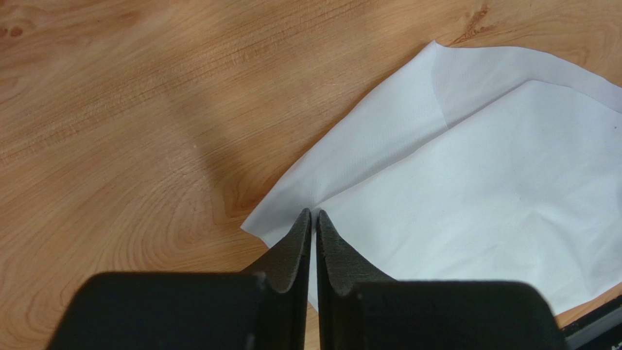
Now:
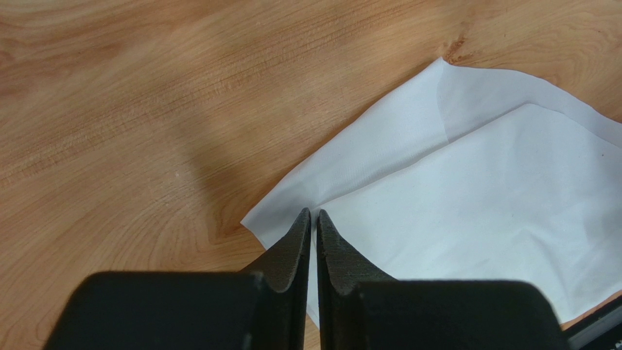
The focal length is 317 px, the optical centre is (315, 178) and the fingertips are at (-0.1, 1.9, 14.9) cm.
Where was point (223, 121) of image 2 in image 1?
[240, 92]
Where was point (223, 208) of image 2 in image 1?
[241, 179]
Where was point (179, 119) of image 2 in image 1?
[196, 89]
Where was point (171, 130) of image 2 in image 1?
[189, 101]
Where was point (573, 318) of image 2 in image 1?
[591, 299]
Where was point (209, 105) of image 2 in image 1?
[226, 76]
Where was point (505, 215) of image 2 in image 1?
[512, 199]
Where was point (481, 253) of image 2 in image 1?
[489, 239]
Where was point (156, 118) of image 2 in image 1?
[173, 89]
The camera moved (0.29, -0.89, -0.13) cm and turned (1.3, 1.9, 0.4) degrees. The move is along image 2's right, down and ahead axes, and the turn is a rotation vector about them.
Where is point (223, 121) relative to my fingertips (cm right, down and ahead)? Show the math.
Match in image 1: (240, 92)
Lens distortion: small
With the camera's turn undone = (240, 92) rotated by (-1.3, -1.9, -0.4) degrees = (229, 100)
Parallax in y = 100 - 121 = -21 px
Pixels from centre = 100 - 178 = -78 px
Depth = (focal length * move down - pixels from centre * move ahead) / parallax = (317 * (-0.89) - (-78) * (-0.13)) / (-21) = (-282.13 - 10.14) / (-21) = -292.27 / (-21) = 13.9 cm
Right of the camera = (x - centre x) * depth / focal length = (223 - 315) * 13.9 / 317 = -4.0 cm
Down from the camera = (y - centre y) * depth / focal length = (121 - 178) * 13.9 / 317 = -2.5 cm
From the fingertips = (right, down, depth) - fingertips = (-4.0, -2.5, 13.9) - (-0.1, 1.9, 14.9) = (-3.9, -4.4, -1.0) cm
Between the fingers? no
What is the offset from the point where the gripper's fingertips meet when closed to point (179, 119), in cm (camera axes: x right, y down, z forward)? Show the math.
Match in image 1: (196, 89)
Lens distortion: small
With the camera's turn undone = (196, 89) rotated by (-1.3, -1.9, -0.4) degrees = (184, 96)
Parallax in y = 96 - 119 = -23 px
Pixels from centre = 96 - 178 = -82 px
Depth = (focal length * move down - pixels from centre * move ahead) / parallax = (317 * (-0.89) - (-82) * (-0.13)) / (-23) = (-282.13 - 10.66) / (-23) = -292.79 / (-23) = 12.7 cm
Right of the camera = (x - centre x) * depth / focal length = (179 - 315) * 12.7 / 317 = -5.4 cm
Down from the camera = (y - centre y) * depth / focal length = (119 - 178) * 12.7 / 317 = -2.4 cm
From the fingertips = (right, down, depth) - fingertips = (-5.4, -2.4, 12.7) - (-0.1, 1.9, 14.9) = (-5.3, -4.3, -2.2) cm
Between the fingers? no
